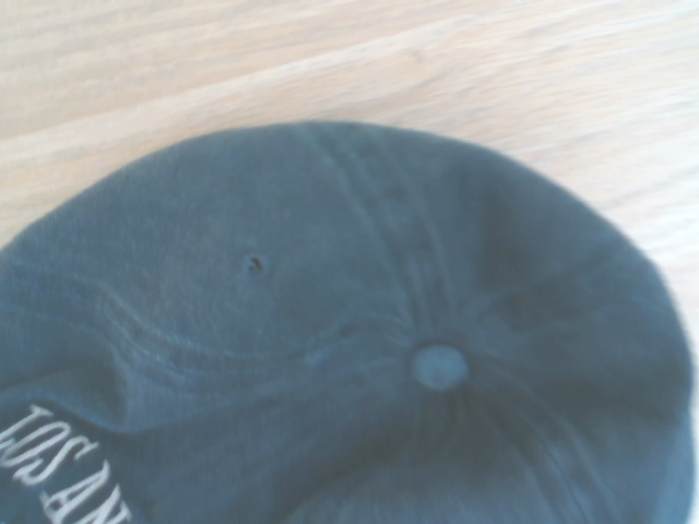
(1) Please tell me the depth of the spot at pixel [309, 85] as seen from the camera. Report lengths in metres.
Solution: approximately 0.23 m
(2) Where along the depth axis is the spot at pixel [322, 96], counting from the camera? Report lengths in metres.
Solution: approximately 0.23 m
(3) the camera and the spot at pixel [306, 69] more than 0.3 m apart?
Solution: no
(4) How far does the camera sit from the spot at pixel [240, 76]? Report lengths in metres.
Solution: approximately 0.24 m
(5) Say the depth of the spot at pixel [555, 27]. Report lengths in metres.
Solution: approximately 0.23 m
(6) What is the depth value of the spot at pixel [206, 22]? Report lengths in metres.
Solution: approximately 0.24 m
